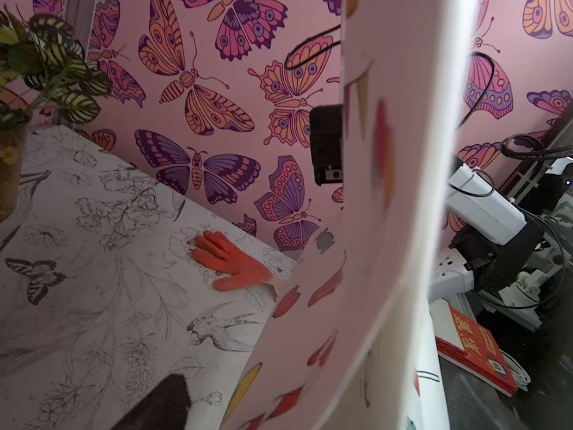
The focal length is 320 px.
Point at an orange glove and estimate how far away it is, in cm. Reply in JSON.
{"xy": [216, 254], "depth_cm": 66.3}
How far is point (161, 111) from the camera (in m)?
0.75
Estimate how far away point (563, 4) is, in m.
0.57
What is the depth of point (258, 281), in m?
0.66
